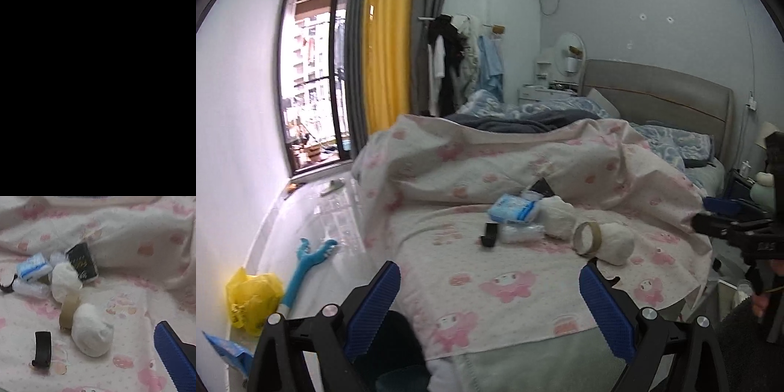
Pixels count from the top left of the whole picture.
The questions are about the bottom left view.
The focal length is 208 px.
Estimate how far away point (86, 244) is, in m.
0.396
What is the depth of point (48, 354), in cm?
24.7
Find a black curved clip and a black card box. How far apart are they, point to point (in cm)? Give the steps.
Black curved clip: pixel (42, 347), depth: about 25.2 cm
Black card box: pixel (83, 261), depth: about 39.0 cm
Difference in the image plane: about 12.7 cm
Depth difference = 39.0 - 25.2 = 13.8 cm
Total distance = sqrt(difference in the image plane^2 + depth difference^2) = sqrt(12.7^2 + 13.8^2) = 18.8 cm
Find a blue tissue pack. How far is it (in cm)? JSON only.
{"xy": [34, 270], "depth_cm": 34.3}
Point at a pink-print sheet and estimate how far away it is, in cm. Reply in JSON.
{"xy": [143, 376], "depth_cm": 21.7}
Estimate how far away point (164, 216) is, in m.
0.338
